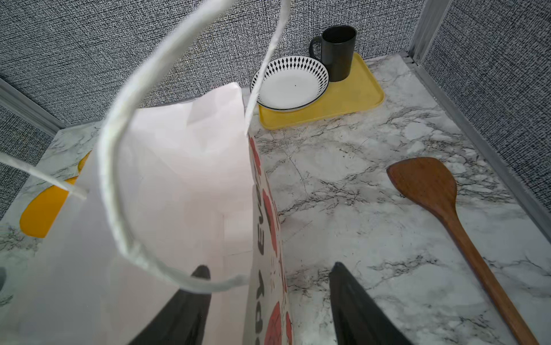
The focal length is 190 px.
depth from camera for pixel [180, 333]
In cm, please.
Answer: 6.7 centimeters
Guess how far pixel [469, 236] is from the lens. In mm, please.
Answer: 307 millimeters
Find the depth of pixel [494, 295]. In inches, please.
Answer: 10.4 inches
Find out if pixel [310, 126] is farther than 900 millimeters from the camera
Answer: No
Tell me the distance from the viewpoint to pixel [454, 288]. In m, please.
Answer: 0.279 meters
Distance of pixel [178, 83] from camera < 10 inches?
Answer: No
